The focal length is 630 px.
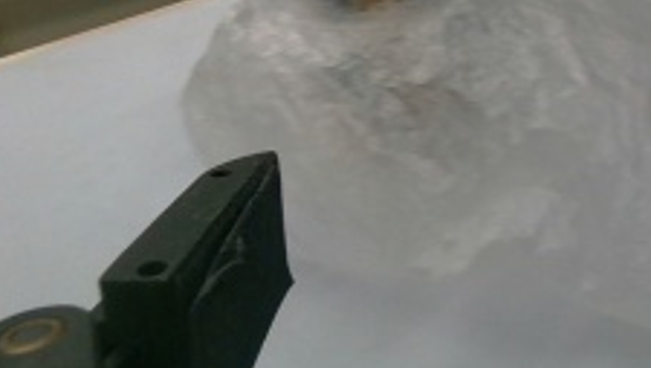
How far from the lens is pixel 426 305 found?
235 mm

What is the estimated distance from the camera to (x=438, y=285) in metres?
0.242

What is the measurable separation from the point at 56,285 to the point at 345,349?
123 millimetres

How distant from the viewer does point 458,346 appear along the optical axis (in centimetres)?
21.8

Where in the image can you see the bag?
[632, 94]

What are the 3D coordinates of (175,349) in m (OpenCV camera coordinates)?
(-0.017, 0.019, 0.076)

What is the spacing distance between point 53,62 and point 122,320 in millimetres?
421

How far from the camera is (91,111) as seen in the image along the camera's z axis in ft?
1.285

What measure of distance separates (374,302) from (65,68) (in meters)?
0.306

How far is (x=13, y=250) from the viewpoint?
295 millimetres

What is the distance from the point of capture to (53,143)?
0.366 m

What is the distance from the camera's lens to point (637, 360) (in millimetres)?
200

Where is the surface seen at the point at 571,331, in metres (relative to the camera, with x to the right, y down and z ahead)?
(0.087, 0.053, 0.215)

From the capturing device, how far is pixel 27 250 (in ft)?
0.962

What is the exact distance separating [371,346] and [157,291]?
0.160 m
